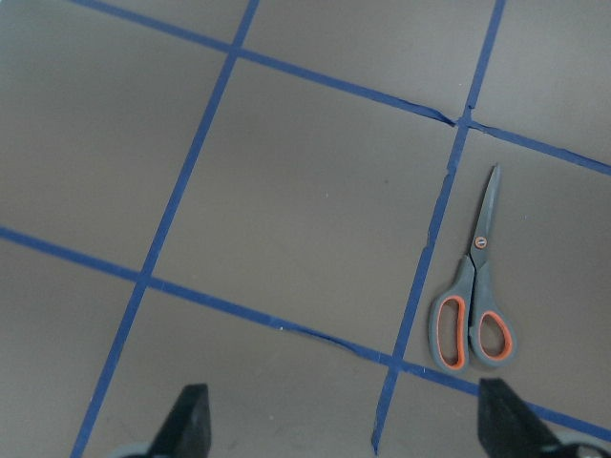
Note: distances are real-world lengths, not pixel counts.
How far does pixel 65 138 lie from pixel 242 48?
0.626 feet

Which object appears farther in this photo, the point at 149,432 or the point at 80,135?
the point at 80,135

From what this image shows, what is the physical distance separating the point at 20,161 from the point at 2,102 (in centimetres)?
6.3

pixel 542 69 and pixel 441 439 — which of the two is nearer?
pixel 441 439

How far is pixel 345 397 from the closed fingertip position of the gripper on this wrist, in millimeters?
249

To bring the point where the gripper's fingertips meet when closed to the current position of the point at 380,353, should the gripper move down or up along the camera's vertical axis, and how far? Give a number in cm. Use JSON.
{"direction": "down", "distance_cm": 5.3}

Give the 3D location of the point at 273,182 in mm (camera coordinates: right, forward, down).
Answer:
(-31, 419, -45)

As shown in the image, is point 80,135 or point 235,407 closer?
point 235,407

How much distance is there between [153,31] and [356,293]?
1.065 ft

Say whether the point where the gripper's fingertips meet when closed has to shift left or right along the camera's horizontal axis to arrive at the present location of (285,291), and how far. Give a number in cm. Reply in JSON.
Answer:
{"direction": "left", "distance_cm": 3.1}

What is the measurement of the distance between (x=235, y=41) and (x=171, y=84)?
0.08 m

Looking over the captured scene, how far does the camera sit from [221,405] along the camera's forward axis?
1.271 feet

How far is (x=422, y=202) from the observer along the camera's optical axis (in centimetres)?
42.0

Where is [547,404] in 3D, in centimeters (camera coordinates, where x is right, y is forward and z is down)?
(21.6, 39.5, 15.5)

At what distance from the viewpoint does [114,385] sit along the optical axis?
38.7 cm

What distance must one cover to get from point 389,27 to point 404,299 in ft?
0.89

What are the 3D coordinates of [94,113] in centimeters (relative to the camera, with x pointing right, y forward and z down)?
(-20.3, 42.5, -11.3)

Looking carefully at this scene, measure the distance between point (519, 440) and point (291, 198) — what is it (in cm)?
32.0

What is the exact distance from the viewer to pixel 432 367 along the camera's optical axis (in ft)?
1.31

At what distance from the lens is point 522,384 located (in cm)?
39.7

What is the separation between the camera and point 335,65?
440 millimetres

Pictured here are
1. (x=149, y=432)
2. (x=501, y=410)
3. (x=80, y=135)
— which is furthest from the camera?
(x=80, y=135)

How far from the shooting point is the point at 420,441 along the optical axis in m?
0.39

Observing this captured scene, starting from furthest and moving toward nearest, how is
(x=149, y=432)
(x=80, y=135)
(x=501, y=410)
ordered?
(x=80, y=135) → (x=149, y=432) → (x=501, y=410)

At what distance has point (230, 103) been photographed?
1.411 feet

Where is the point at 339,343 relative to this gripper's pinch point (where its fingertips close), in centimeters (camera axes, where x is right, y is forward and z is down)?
(1.7, 23.8, 4.3)

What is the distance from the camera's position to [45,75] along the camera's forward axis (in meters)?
0.43
